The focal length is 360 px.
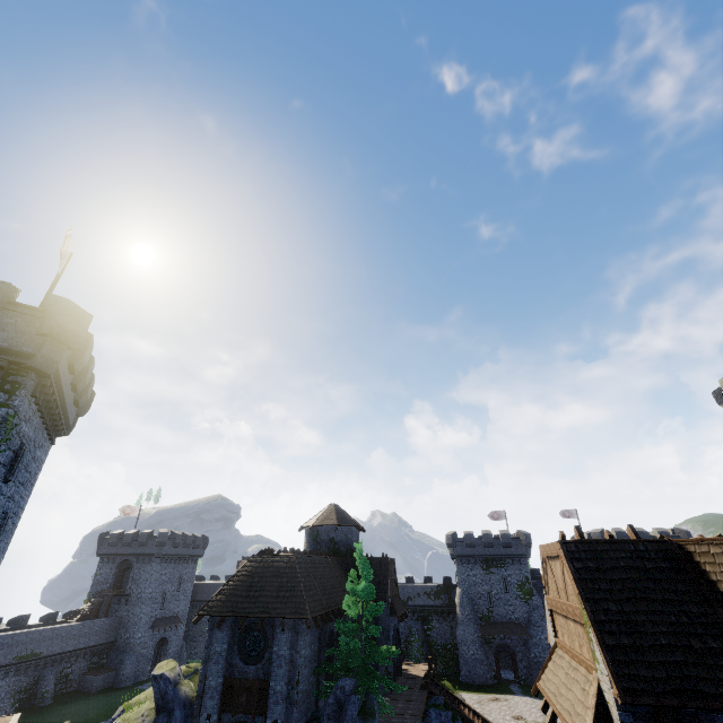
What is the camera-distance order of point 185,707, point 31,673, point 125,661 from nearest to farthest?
point 185,707
point 31,673
point 125,661

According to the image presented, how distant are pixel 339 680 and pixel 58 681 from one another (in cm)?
4310

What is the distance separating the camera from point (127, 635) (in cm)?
4719

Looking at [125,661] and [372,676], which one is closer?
[372,676]

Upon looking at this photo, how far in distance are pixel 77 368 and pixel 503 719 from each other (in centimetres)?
4572

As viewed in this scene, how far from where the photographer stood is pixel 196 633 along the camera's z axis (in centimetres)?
5828

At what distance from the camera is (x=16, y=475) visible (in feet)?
54.1

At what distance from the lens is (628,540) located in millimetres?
10680

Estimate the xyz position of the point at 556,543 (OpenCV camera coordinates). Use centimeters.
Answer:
(606, 567, 1124)

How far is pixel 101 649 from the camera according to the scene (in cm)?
4525

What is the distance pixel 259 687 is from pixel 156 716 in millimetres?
5930

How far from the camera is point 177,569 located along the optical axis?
54844 millimetres

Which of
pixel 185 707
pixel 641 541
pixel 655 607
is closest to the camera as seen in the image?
pixel 655 607

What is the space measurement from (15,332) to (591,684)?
2264cm

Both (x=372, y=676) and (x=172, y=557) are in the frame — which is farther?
(x=172, y=557)

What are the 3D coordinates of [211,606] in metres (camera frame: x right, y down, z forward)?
(-9.04, 14.78, 21.84)

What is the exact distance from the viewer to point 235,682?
65.4 feet

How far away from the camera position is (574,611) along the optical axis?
1020 centimetres

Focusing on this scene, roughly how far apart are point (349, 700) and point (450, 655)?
4091 cm

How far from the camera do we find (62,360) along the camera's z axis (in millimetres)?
16203

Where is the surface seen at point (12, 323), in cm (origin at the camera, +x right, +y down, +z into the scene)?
(-1421, -154, 1474)

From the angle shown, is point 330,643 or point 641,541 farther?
point 330,643

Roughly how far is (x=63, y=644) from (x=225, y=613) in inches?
1447
